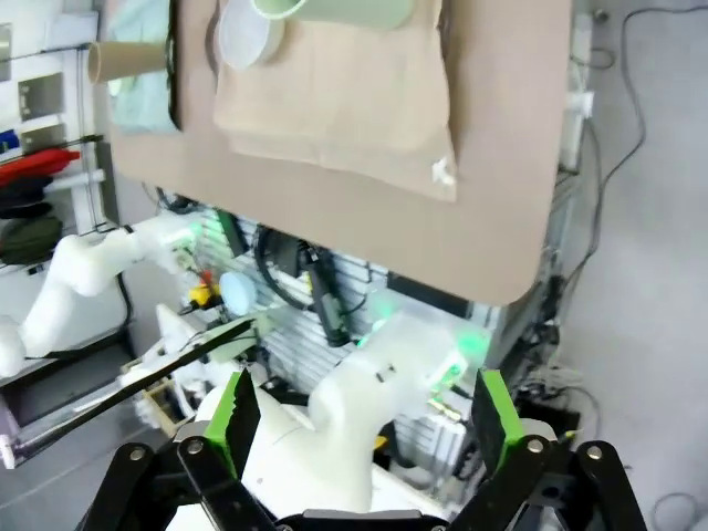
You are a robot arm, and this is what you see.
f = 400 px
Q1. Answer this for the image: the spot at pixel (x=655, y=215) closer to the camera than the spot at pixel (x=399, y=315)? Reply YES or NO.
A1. NO

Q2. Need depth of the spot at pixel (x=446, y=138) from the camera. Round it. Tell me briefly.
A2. Close to 38 centimeters.

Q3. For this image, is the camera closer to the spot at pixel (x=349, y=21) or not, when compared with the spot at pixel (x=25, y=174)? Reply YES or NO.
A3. YES

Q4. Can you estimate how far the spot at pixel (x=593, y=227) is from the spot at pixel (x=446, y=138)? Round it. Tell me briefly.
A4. Close to 98 centimeters.

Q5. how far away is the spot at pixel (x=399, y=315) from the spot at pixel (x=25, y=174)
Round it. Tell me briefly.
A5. Best guess: 404 centimeters.

